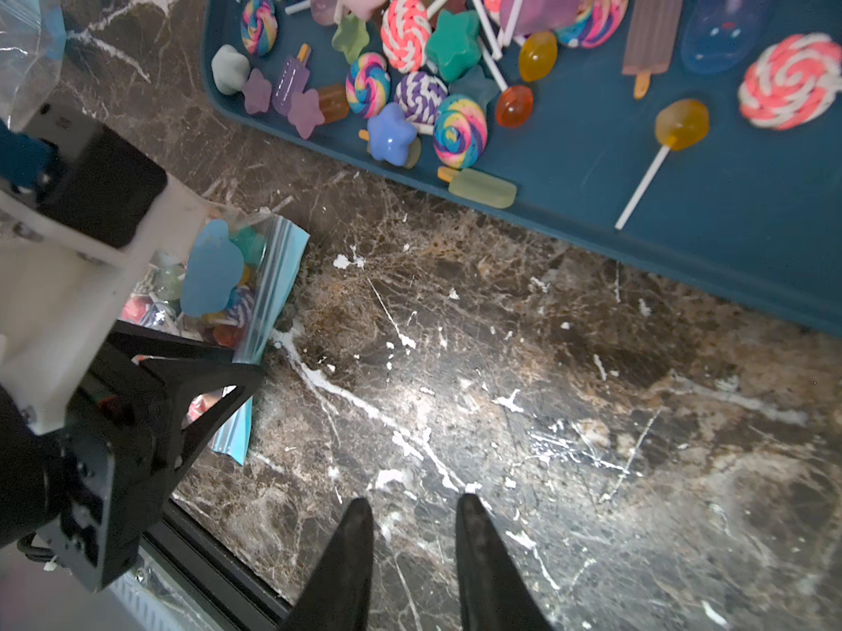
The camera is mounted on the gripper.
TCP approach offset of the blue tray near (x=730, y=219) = 6.1 centimetres
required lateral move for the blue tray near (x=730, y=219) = Right
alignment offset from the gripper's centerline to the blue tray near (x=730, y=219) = 10.9 centimetres right, 6.0 centimetres up
